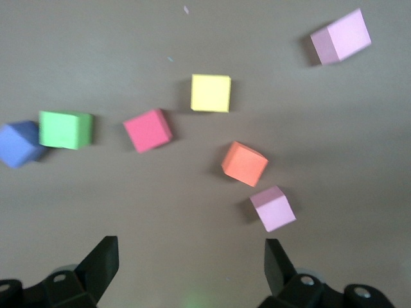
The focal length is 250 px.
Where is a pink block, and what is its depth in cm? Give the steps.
Position in the image: (272, 209)
Endpoints: (264, 190), (281, 226)
Span in the image = √((281 - 264)² + (226 - 190)²) = 40 px
Real span ≈ 8.1 cm
Depth = focal length × real span / span in the image = 250 × 8.1 / 40 = 50.6 cm
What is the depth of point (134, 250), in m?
0.563
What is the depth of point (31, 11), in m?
0.440
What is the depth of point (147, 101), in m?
0.488
